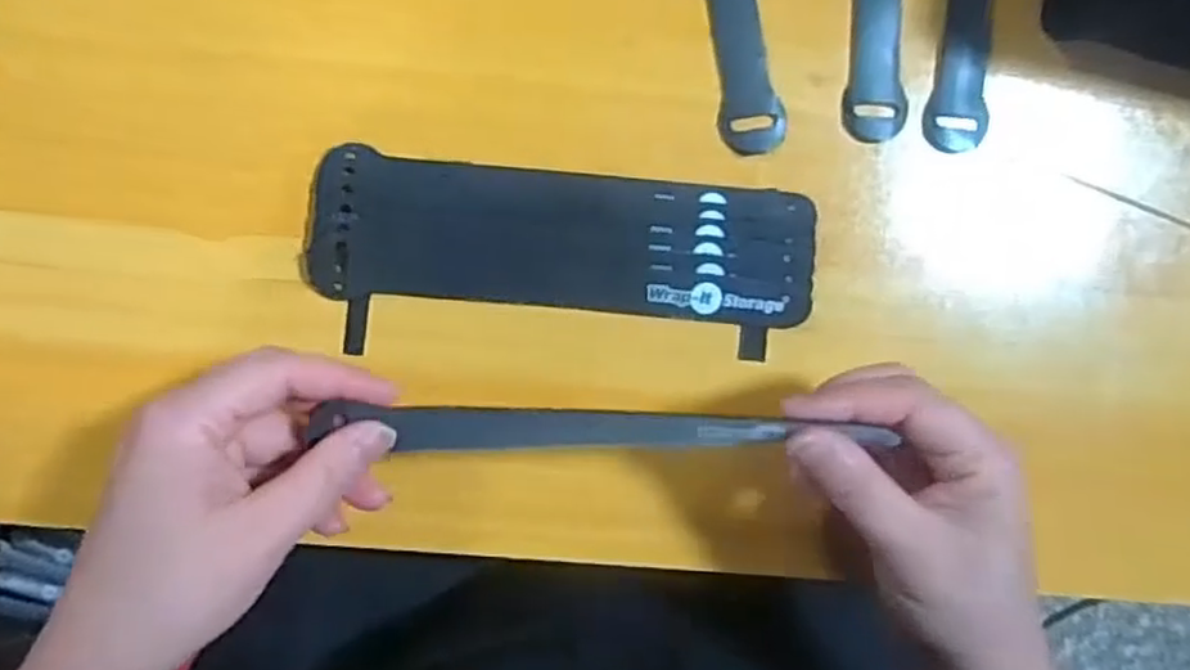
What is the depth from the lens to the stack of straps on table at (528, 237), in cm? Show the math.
Edges: (307, 224), (815, 250)
Physical span parallel to the image plane: about 20.8 cm
Apparent span = sqrt((815 - 307)^2 + (250 - 224)^2) = 509 px
Focal length: about 860 px
Distance = focal length * physical span / apparent span = 860 * 20.8 / 509 = 35.1 cm
